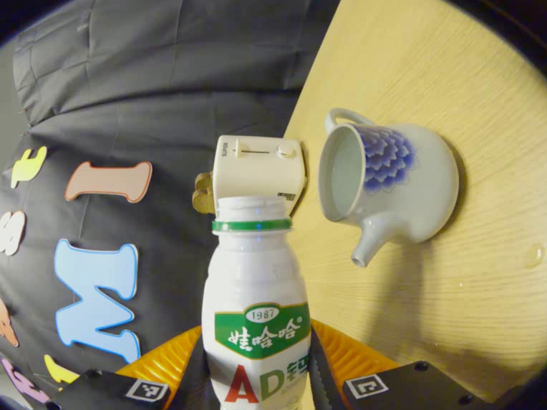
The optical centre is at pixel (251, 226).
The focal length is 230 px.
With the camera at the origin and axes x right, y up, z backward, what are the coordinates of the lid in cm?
(-0.2, 0.7, -9.8)
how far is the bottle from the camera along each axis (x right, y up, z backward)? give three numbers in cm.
(0.1, -3.8, -8.9)
